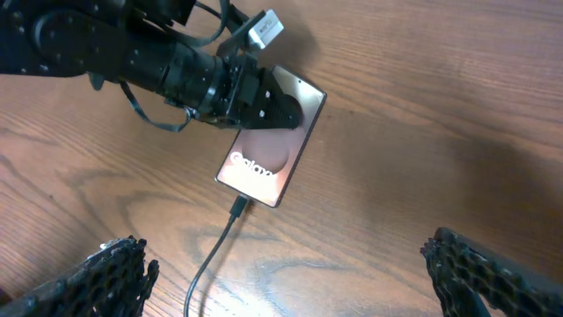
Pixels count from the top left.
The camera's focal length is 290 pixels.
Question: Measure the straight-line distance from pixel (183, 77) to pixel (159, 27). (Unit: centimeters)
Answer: My estimate is 5 centimeters.

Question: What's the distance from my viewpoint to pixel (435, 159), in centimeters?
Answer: 32 centimeters or so.

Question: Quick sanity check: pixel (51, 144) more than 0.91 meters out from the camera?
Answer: No

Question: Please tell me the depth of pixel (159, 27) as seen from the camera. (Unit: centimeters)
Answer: Somewhere near 25 centimeters.

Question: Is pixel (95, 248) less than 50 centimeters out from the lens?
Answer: Yes

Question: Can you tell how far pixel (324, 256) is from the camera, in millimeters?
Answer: 302 millimeters.

